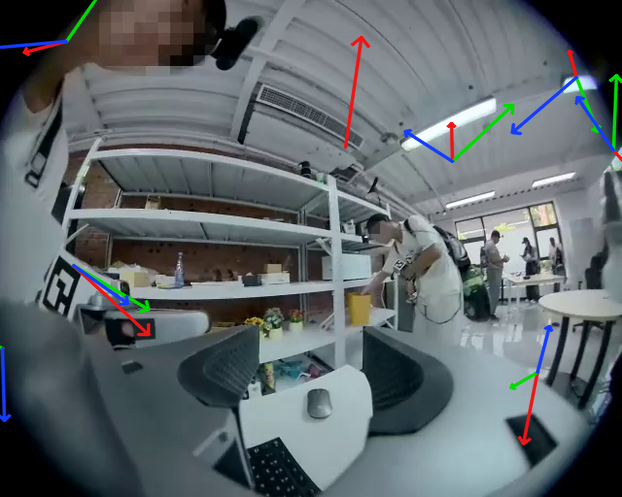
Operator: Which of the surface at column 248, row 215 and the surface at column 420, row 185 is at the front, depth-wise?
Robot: the surface at column 248, row 215
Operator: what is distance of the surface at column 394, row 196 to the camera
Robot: 2.53 meters
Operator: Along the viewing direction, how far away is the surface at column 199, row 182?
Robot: 1.01 meters
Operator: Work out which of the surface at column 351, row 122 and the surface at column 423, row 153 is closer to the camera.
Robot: the surface at column 351, row 122
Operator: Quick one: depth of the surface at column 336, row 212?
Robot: 1.26 meters
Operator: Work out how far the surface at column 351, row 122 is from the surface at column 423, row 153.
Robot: 1.38 meters
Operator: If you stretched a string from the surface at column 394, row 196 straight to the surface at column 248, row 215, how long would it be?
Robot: 2.62 meters
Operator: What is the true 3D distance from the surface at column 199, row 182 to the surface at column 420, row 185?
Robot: 3.90 meters
